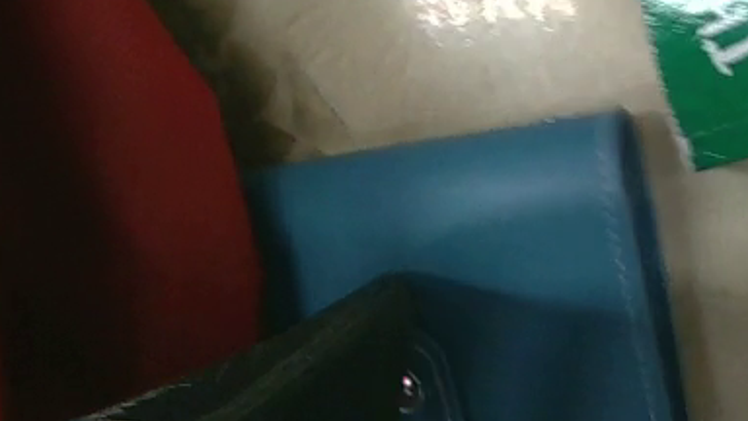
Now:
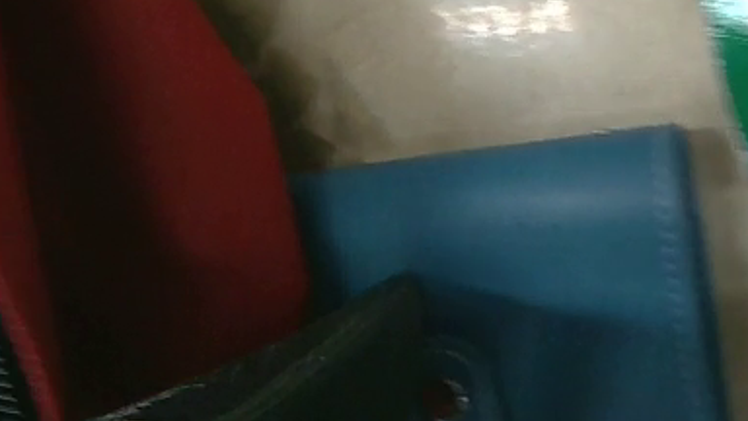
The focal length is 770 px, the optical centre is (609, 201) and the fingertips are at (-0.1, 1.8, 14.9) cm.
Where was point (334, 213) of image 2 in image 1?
[290, 207]
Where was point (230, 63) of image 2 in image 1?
[183, 58]
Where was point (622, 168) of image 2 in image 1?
[570, 155]
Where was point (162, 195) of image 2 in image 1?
[115, 190]
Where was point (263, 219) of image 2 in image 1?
[217, 211]
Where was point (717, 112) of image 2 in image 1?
[657, 98]
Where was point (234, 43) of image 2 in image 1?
[189, 39]
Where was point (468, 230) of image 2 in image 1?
[425, 221]
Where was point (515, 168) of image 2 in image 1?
[468, 158]
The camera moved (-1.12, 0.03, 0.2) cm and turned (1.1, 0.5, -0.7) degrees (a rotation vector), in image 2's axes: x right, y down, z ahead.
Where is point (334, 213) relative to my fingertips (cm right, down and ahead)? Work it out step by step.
In image 1: (290, 207)
Lens distortion: small
Without the rotation = (290, 207) rotated by (-1.1, -0.5, 0.7) degrees = (282, 218)
Parallax in x = 282 - 334 = -52 px
Pixels from centre = 282 - 609 = -327 px
Depth = (focal length · move right - pixels from centre · move ahead) / parallax = (770 · (-1.12) - (-327) · 0.2) / (-52) = (-862.4 - (-65.4)) / (-52) = -797 / (-52) = 15.3 cm
Right of the camera = (x - centre x) · depth / focal length = (334 - 609) · 15.3 / 770 = -5.5 cm
Down from the camera = (y - centre y) · depth / focal length = (213 - 201) · 15.3 / 770 = 0.2 cm
From the fingertips = (right, down, depth) - fingertips = (-5.5, 0.2, 15.3) - (-0.1, 1.8, 14.9) = (-5.4, -1.6, 0.4) cm
If I closed now, would that point be between the fingertips? no
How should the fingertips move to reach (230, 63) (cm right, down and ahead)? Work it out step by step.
In image 1: (183, 58)
Lens distortion: small
Without the rotation = (183, 58) rotated by (-1.1, -0.5, 0.7) degrees = (177, 67)
Parallax in x = 177 - 230 = -53 px
Pixels from centre = 177 - 609 = -432 px
Depth = (focal length · move right - pixels from centre · move ahead) / parallax = (770 · (-1.12) - (-432) · 0.2) / (-53) = (-862.4 - (-86.4)) / (-53) = -776 / (-53) = 14.6 cm
Right of the camera = (x - centre x) · depth / focal length = (230 - 609) · 14.6 / 770 = -7.2 cm
Down from the camera = (y - centre y) · depth / focal length = (63 - 201) · 14.6 / 770 = -2.6 cm
From the fingertips = (right, down, depth) - fingertips = (-7.2, -2.6, 14.6) - (-0.1, 1.8, 14.9) = (-7.1, -4.4, -0.3) cm
If I closed now, would that point be between the fingertips? no
